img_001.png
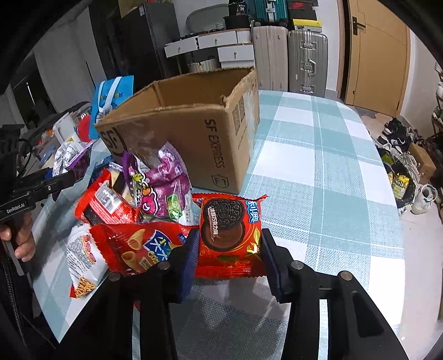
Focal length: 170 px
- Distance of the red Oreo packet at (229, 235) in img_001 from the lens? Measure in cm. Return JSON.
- {"value_cm": 11.9}
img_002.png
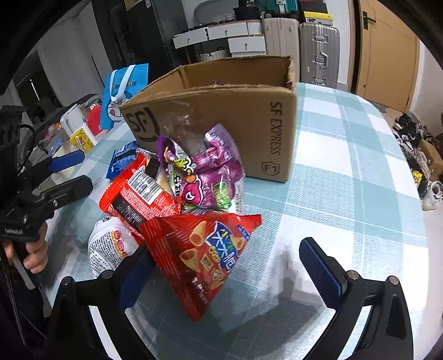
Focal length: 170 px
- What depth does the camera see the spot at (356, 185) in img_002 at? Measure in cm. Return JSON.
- {"value_cm": 18.8}
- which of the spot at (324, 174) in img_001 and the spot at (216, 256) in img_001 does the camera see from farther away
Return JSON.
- {"value": "spot at (324, 174) in img_001"}
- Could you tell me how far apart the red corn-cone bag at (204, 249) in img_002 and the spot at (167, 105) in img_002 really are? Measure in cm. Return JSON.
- {"value_cm": 15.0}
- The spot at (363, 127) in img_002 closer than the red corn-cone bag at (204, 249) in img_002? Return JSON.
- {"value": false}
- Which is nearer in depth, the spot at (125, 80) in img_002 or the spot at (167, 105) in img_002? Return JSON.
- {"value": "spot at (167, 105) in img_002"}
